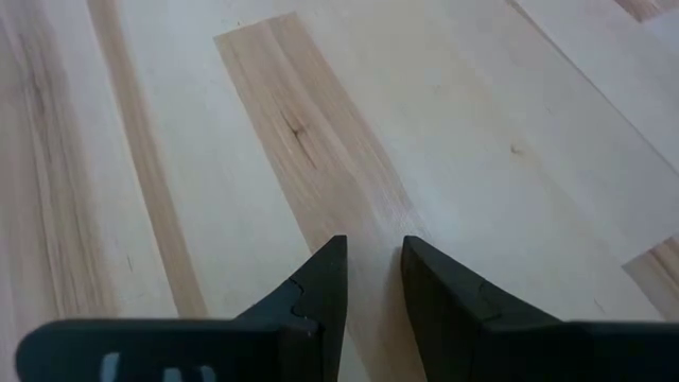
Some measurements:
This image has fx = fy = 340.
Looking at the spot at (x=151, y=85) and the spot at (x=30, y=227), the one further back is the spot at (x=151, y=85).
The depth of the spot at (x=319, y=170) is 117 mm.
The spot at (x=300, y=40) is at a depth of 137 mm.
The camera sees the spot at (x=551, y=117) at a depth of 129 mm.
